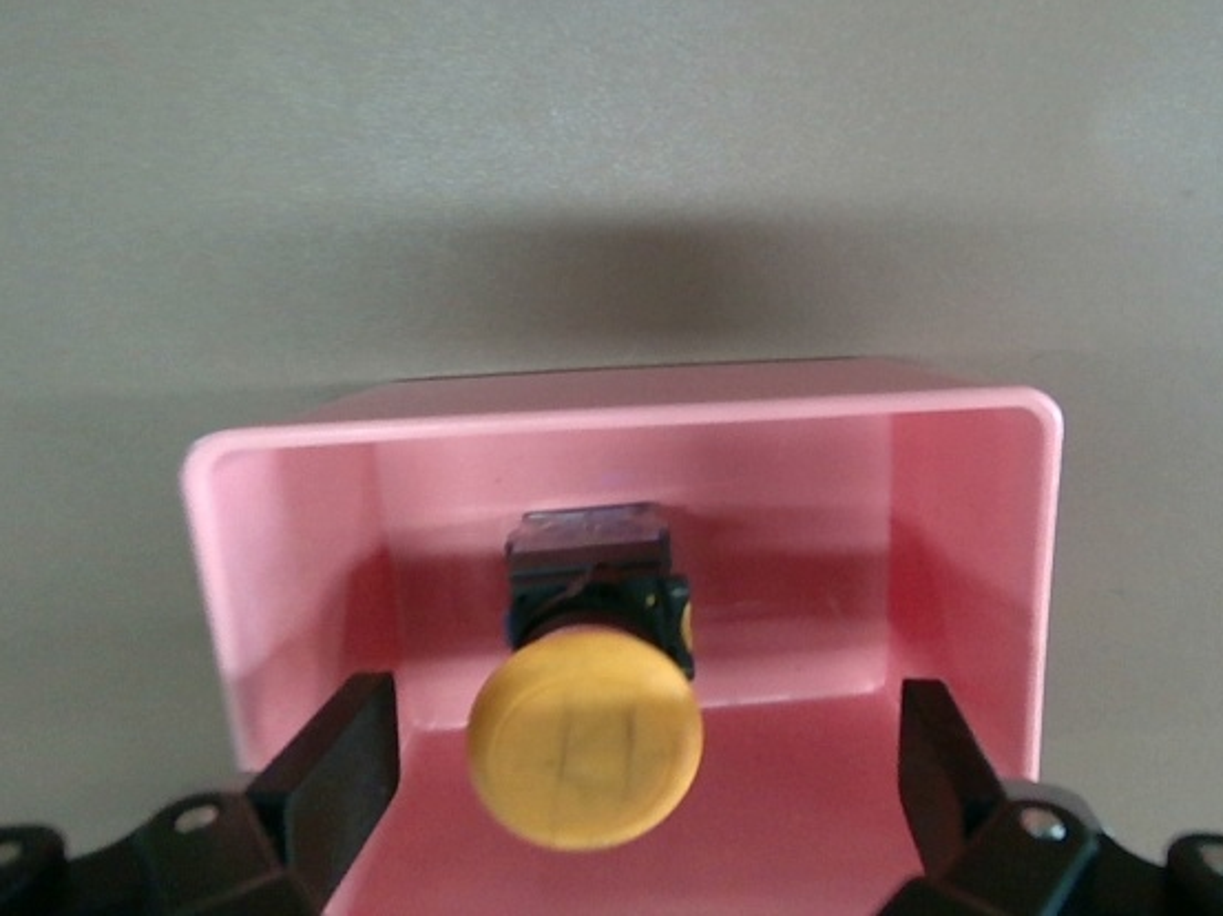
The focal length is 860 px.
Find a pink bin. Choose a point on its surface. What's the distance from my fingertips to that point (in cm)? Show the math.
Where the fingertips would meet: at (657, 700), depth ≈ 16.4 cm
Pink bin: at (863, 505), depth ≈ 21.9 cm
Ahead = object depth - fingertip depth = 21.9 - 16.4 = 5.5 cm
Right of the fingertips ≈ 4.9 cm
Down from the fingertips ≈ -3.0 cm
Distance = sqrt(ahead^2 + right^2 + down^2) = sqrt(5.5^2 + 4.9^2 + (-3.0)^2) = 8.0 cm
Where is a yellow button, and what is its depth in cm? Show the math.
Position in the image: (587, 726)
Opposite edges: (467, 738), (702, 738)
Span in the image = 702 - 467 = 235 px
Physical span ≈ 3.7 cm
Distance = focal length * physical span / span in the image = 860 * 3.7 / 235 = 13.5 cm
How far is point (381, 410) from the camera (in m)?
0.15
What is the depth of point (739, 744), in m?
0.22
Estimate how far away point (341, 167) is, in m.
0.19
